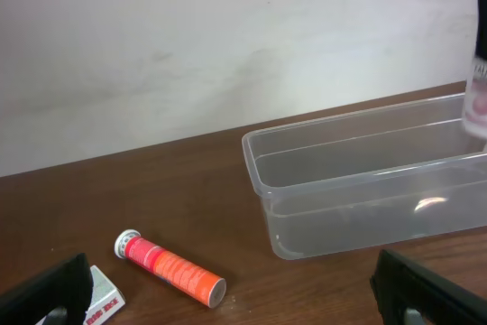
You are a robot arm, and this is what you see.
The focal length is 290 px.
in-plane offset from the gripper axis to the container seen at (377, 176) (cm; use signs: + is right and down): +12, +5
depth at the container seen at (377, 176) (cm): 25
